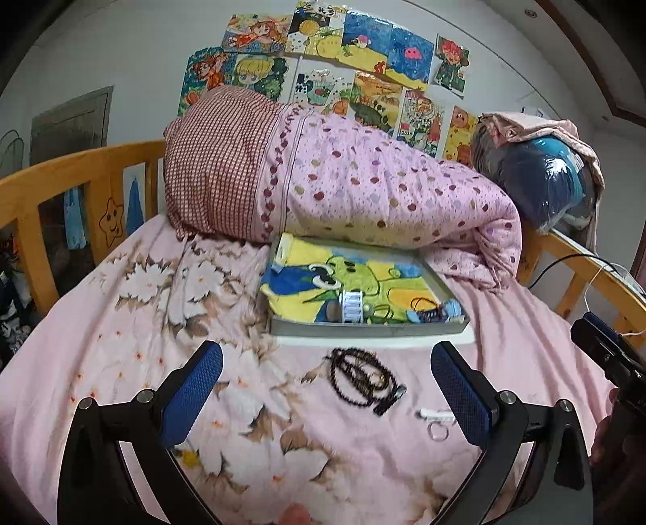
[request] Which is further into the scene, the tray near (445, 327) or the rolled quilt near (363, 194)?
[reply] rolled quilt
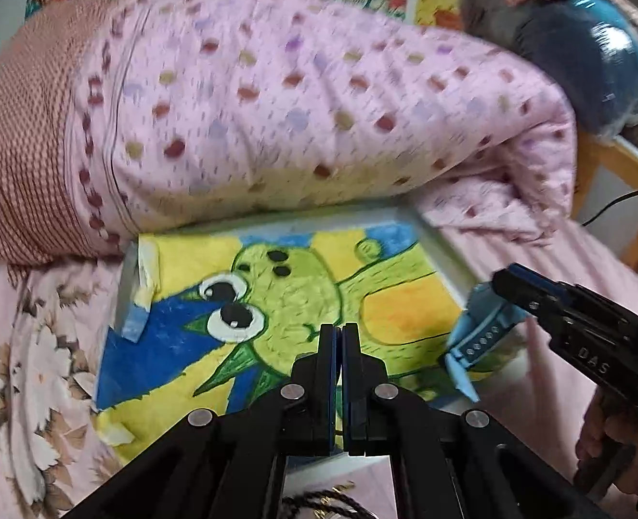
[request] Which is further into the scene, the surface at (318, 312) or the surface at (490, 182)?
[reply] surface at (490, 182)
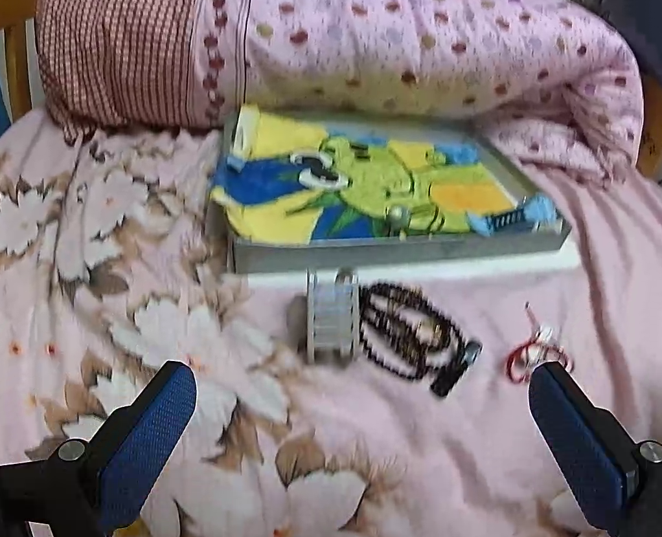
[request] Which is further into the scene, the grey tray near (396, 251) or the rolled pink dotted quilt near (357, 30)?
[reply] rolled pink dotted quilt
